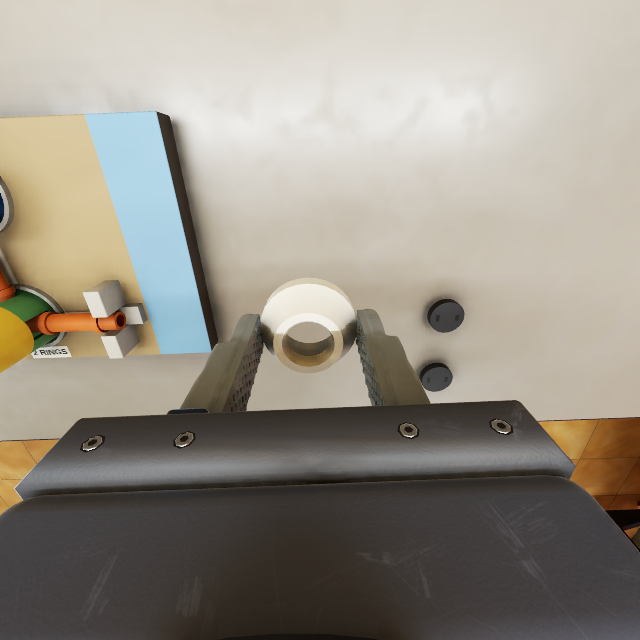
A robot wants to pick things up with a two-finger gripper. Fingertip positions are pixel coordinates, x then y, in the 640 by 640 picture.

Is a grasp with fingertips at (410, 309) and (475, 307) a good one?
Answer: Yes

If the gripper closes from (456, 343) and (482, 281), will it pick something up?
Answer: No

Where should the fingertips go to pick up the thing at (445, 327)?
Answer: [[419, 329], [466, 294]]

